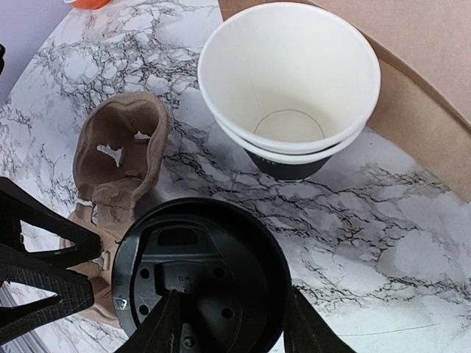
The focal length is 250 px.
### how far ahead along the gripper direction is the cup at (x=290, y=75)
Tell me briefly.
Roughly 11.7 centimeters.

### What vertical correction in the tool frame aligns the tool tip with the cup at (x=290, y=75)? Tell me briefly.
Target offset 7.7 centimeters up.

### Lateral offset direction of the cup at (x=290, y=75) relative to the TCP: left or right? Answer in a sentence.
That's right.

